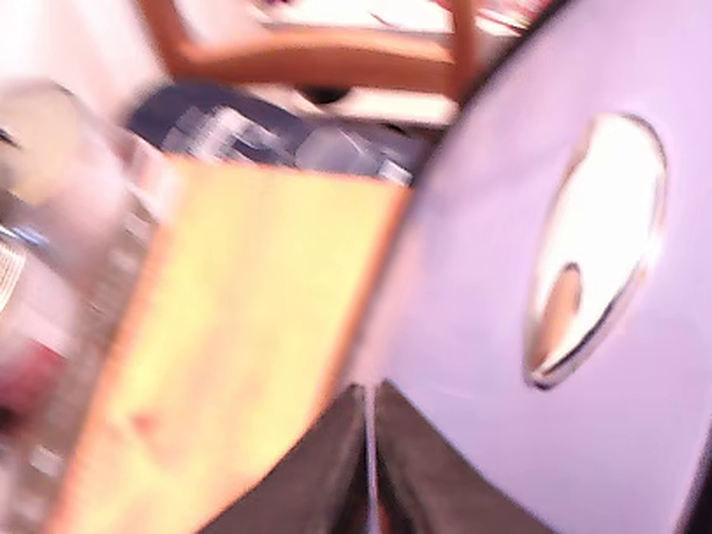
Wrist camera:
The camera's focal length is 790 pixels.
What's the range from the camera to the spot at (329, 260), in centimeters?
56.7
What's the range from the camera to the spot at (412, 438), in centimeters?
11.0
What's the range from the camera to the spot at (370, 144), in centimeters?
74.5
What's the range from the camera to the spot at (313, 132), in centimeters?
75.7
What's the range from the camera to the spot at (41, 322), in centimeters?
48.9
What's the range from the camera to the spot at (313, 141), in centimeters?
74.9
